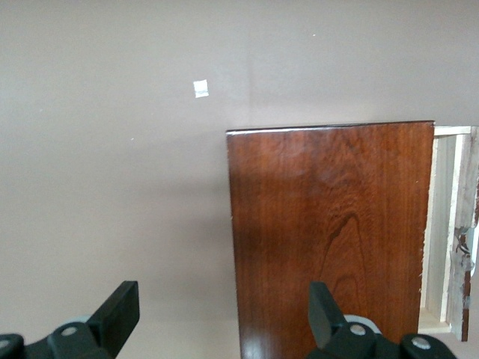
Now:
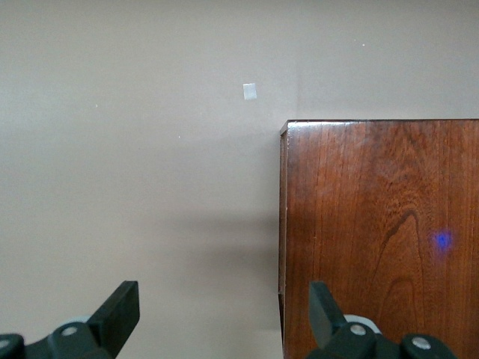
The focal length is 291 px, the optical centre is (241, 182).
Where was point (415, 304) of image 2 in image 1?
[358, 299]
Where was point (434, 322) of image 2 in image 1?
[376, 313]
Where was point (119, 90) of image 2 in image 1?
[63, 93]
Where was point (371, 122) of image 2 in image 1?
[309, 129]
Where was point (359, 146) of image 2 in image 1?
[299, 153]
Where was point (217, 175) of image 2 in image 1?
[174, 175]
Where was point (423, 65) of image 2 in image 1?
[374, 55]
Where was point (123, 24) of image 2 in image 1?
[58, 19]
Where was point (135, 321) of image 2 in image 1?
on the gripper
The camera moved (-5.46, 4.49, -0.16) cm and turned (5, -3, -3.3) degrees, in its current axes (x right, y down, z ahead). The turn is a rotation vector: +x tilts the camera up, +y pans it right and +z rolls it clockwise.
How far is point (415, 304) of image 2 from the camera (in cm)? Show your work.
Match in image 1: (358, 299)
Lens distortion: small
Corrected for the turn = (358, 299) rotated by (-5, 3, 3.3) degrees = (373, 340)
Disparity in x = 373 - 415 = -42 px
Pixels from centre = 373 - 241 = 132 px
Depth = (focal length * move right - pixels from centre * move ahead) / disparity = (291 * (-5.46) - 132 * (-0.16)) / (-42) = (-1588.86 - (-21.12)) / (-42) = -1567.74 / (-42) = 37.3 cm
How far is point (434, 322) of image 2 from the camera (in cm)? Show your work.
Match in image 1: (376, 313)
Lens distortion: small
Corrected for the turn = (376, 313) rotated by (-5, 3, 3.3) degrees = (393, 358)
Disparity in x = 393 - 434 = -41 px
Pixels from centre = 393 - 241 = 152 px
Depth = (focal length * move right - pixels from centre * move ahead) / disparity = (291 * (-5.46) - 152 * (-0.16)) / (-41) = (-1588.86 - (-24.32)) / (-41) = -1564.54 / (-41) = 38.2 cm
